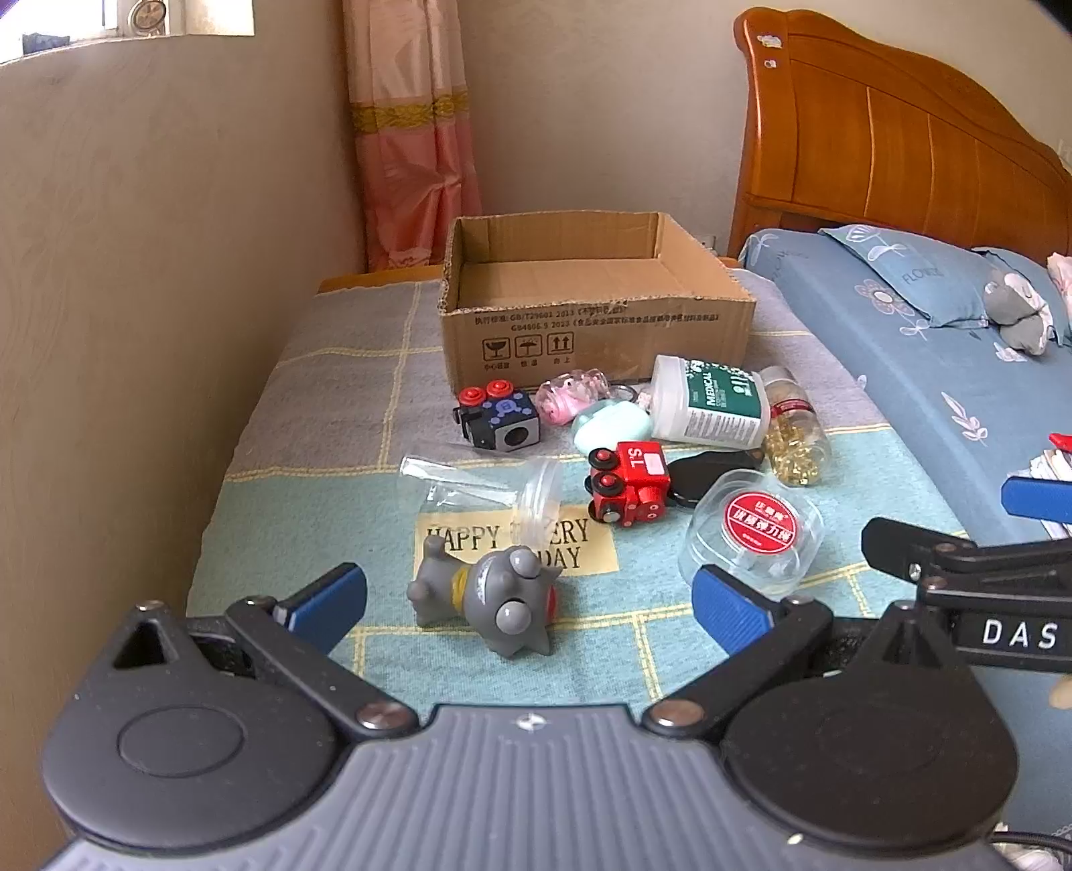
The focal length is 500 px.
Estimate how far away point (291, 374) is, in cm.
42.0
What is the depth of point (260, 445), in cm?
35.3
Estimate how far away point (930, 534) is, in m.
0.116
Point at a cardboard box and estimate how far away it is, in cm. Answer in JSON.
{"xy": [582, 313], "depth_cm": 35.5}
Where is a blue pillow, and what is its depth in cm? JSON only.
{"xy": [943, 279], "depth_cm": 77.7}
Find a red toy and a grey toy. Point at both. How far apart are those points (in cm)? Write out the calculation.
Red toy: pixel (627, 482), depth ~ 29.6 cm
Grey toy: pixel (504, 593), depth ~ 23.0 cm
Offset across the image ~ 8.6 cm
Depth offset = 29.6 - 23.0 = 6.6 cm
Straight-line distance = sqrt(offset across the image**2 + depth offset**2) = sqrt(8.6**2 + 6.6**2) = 10.8 cm
